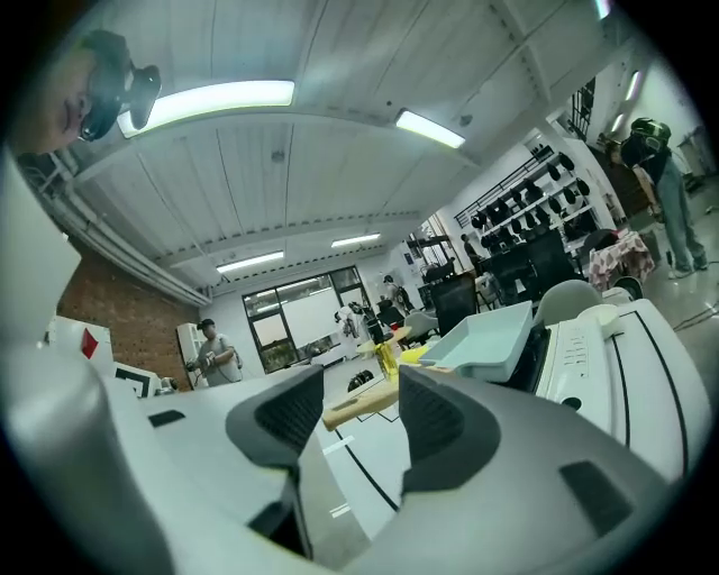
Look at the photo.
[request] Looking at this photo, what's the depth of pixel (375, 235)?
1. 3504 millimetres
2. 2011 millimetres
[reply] 1.
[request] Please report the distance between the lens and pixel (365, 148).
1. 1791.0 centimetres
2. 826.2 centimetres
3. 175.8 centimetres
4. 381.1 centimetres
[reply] 3.
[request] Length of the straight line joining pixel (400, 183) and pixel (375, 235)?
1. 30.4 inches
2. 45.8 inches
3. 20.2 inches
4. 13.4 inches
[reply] 2.
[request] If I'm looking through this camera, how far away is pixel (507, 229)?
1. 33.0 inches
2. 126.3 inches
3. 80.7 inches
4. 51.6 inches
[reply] 3.
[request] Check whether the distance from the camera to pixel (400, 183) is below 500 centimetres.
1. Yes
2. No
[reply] 1.
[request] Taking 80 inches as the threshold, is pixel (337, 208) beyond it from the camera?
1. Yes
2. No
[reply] 1.
